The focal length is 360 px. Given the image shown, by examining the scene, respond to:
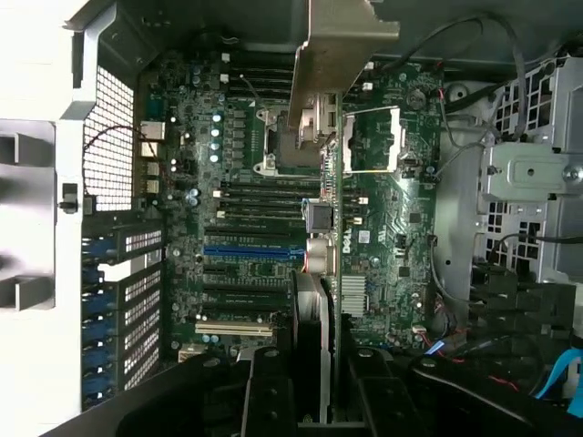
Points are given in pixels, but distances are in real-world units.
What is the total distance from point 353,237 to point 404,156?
3.95 inches

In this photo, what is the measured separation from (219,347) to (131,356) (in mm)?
101

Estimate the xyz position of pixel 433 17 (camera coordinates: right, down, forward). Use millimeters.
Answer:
(116, -167, 288)

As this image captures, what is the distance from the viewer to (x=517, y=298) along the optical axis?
31.3cm

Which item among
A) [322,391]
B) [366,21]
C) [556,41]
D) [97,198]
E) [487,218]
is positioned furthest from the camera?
[487,218]

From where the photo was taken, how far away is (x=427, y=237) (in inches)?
15.03

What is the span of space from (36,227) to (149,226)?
6.08 inches

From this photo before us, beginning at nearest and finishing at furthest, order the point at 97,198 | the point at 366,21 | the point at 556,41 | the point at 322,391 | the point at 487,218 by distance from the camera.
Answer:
the point at 366,21, the point at 322,391, the point at 97,198, the point at 556,41, the point at 487,218

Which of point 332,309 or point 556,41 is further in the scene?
point 556,41

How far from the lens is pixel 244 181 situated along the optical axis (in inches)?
14.82

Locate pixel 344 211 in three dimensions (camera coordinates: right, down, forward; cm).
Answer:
(5.7, -1.2, 37.9)

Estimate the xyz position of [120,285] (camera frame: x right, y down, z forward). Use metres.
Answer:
(-0.132, 0.049, 0.278)

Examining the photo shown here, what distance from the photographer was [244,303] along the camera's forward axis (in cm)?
38.4

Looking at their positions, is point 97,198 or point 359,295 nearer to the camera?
point 97,198

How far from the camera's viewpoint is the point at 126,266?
0.290 metres

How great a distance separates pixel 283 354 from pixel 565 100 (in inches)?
13.37

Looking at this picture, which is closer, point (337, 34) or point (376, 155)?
point (337, 34)

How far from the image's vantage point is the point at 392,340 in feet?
1.243

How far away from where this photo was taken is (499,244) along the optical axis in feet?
1.141

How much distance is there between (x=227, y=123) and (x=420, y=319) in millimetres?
294

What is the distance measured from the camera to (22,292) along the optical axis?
1.183ft

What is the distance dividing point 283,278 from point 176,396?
0.297 metres

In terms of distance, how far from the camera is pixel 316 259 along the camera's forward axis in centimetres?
14.3
